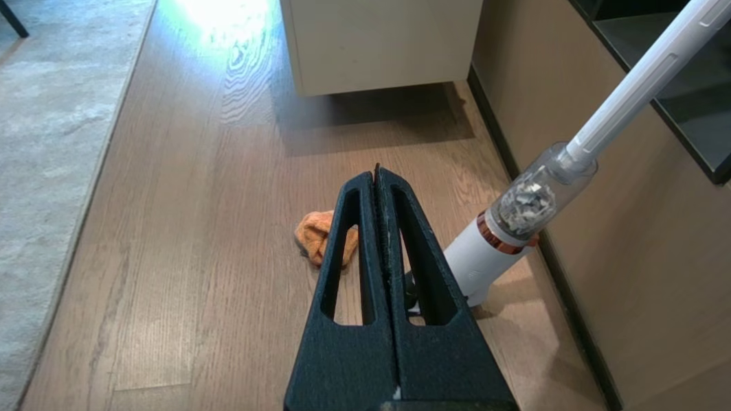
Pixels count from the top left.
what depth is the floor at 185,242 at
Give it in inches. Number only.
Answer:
33.7
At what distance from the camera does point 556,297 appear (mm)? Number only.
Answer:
794
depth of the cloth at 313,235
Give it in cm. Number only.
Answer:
79.5
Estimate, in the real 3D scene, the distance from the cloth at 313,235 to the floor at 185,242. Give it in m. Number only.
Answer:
0.272
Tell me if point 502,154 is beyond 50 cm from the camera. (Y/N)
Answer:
Y
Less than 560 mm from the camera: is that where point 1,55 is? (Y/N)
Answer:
N
